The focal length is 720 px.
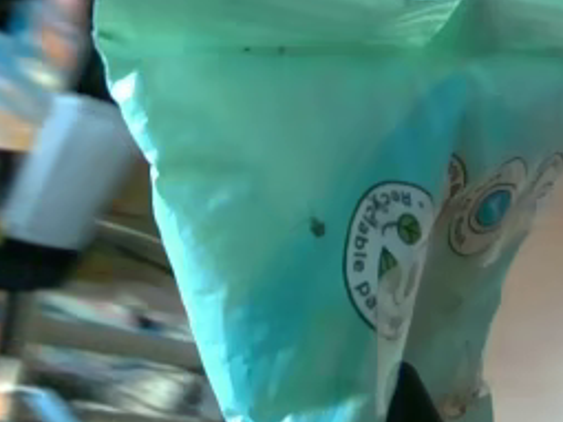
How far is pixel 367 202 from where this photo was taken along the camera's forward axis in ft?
0.256

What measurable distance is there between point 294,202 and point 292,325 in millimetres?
13

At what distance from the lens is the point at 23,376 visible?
54.37 inches

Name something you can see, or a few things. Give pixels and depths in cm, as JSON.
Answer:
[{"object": "pale green pouch", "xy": [330, 153], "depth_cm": 7.8}]

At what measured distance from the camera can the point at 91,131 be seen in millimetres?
404

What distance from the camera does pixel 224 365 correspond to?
7.6 centimetres

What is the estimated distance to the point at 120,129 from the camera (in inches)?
15.78

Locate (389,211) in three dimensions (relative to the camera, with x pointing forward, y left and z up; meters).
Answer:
(0.078, -0.012, 0.000)

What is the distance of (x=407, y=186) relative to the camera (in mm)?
79

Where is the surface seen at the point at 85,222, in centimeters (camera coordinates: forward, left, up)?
(48.9, 13.1, -0.7)

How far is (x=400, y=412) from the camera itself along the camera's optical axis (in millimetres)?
82

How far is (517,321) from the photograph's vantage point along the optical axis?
10.84 inches
